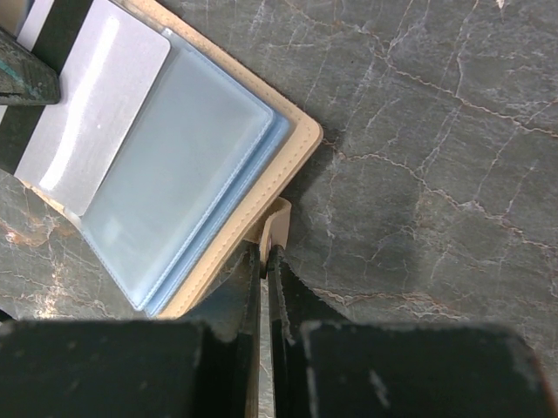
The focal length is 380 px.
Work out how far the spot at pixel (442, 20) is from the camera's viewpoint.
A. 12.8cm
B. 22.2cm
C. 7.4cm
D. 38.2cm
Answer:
A
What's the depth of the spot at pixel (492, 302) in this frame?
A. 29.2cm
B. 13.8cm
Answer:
B
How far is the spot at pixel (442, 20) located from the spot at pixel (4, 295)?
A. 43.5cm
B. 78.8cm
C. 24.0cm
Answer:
C
